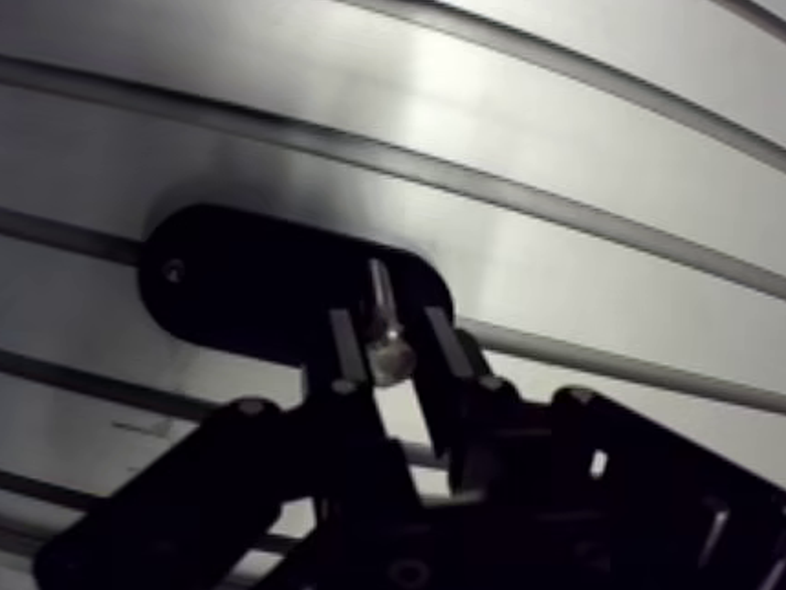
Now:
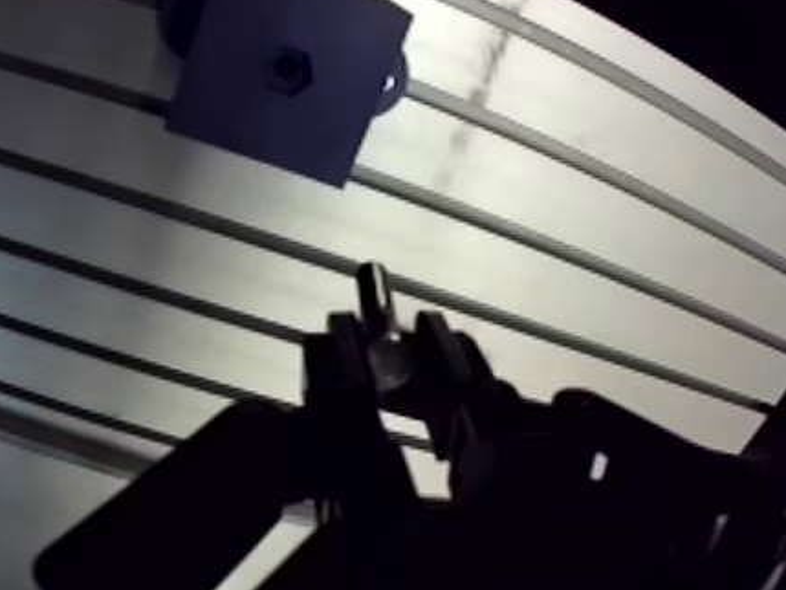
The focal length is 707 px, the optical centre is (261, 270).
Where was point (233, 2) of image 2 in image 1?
out of view
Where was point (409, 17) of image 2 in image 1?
out of view
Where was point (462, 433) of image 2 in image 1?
on the gripper
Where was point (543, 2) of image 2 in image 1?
out of view
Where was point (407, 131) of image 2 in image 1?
out of view
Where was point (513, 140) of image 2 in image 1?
out of view
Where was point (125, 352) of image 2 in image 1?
out of view
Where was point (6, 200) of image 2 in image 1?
out of view
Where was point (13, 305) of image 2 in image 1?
out of view
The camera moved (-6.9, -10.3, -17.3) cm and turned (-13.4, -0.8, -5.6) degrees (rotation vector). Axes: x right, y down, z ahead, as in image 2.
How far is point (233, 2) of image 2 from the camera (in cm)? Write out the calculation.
Match in image 1: out of view, so can't triangulate
Depth: about 24.3 cm
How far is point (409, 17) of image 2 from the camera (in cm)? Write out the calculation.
Match in image 1: out of view, so can't triangulate
Depth: about 24.3 cm
